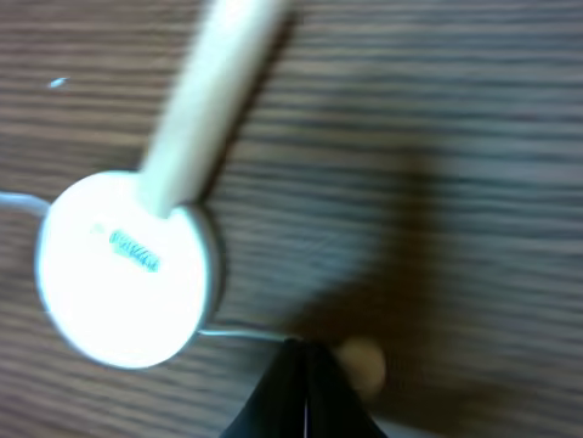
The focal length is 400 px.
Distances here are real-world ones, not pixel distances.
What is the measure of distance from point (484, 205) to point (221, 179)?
61 millimetres

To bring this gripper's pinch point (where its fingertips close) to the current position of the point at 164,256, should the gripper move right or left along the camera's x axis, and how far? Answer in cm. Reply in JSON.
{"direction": "left", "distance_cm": 3.0}

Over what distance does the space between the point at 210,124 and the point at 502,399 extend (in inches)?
3.49

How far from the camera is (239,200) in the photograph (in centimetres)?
9.8

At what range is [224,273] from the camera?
100mm

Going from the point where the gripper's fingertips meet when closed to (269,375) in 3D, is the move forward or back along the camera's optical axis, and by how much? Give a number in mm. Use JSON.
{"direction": "back", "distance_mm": 22}

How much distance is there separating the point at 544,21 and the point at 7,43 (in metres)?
0.136

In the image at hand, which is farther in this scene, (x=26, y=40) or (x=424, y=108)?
(x=26, y=40)

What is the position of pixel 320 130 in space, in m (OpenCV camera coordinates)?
(0.007, -0.021, 0.092)

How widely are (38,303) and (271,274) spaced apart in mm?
70

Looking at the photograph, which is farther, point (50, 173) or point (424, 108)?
point (50, 173)

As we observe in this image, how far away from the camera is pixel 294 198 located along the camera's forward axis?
9.5 centimetres

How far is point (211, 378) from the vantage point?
0.103 metres

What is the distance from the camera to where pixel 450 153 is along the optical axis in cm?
8.6

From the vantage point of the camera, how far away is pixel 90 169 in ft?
0.351

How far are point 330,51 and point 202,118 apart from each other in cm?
3.4

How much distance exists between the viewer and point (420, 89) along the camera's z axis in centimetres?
8.7

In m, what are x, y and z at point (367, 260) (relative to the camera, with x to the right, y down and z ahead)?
(0.018, 0.010, 0.092)

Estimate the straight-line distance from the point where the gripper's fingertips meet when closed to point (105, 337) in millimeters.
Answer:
48

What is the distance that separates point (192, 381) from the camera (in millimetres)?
104

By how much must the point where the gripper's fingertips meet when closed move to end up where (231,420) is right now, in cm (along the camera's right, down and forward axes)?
(-1.7, 1.8, 0.7)

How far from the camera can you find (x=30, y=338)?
115mm

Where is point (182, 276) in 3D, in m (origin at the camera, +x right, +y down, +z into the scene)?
(-0.024, 0.013, 0.089)
